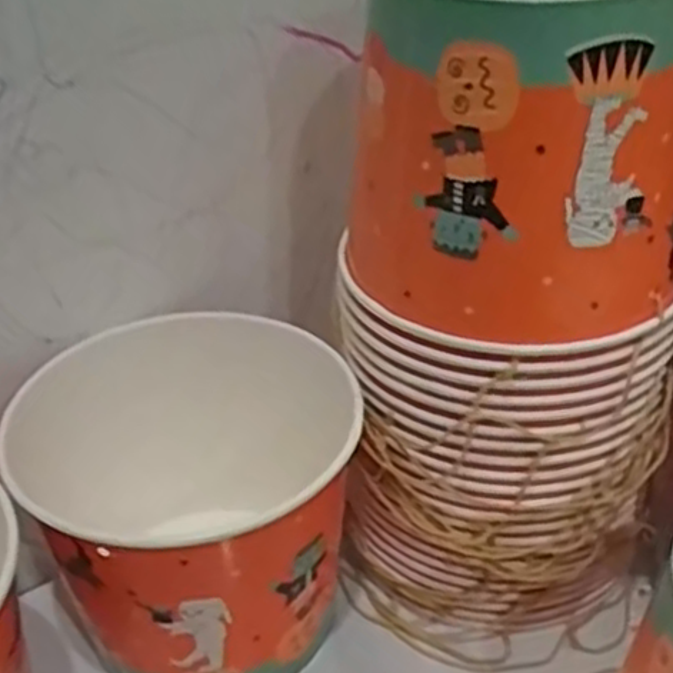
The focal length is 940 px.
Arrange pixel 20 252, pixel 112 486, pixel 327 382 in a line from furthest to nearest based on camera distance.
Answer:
pixel 327 382 > pixel 112 486 > pixel 20 252

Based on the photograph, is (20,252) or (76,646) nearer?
(20,252)

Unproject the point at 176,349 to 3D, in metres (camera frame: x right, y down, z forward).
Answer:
(-0.081, 0.007, 0.474)

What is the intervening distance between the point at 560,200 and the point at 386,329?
0.328ft

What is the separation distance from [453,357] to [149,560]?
5.93 inches

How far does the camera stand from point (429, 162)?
0.364 m

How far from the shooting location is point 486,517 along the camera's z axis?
43.2cm

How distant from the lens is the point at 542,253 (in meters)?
0.367

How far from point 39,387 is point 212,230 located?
12.0 centimetres

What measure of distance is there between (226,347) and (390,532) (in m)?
0.128

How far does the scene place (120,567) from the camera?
0.381m

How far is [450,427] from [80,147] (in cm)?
21.0

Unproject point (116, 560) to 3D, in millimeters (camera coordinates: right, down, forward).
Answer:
(-90, 92, 380)

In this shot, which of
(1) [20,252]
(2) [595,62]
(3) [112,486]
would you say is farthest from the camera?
(3) [112,486]

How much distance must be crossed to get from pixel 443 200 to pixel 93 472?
0.218 meters

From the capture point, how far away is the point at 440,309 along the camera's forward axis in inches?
15.39

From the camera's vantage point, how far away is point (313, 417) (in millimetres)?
534

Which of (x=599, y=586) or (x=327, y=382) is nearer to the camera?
(x=599, y=586)

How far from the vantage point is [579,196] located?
0.355 m

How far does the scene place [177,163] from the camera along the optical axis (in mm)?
465

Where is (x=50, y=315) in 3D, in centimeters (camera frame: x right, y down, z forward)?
(-13.7, -1.0, 44.9)

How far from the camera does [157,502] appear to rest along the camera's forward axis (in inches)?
19.40

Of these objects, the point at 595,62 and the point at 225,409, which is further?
the point at 225,409
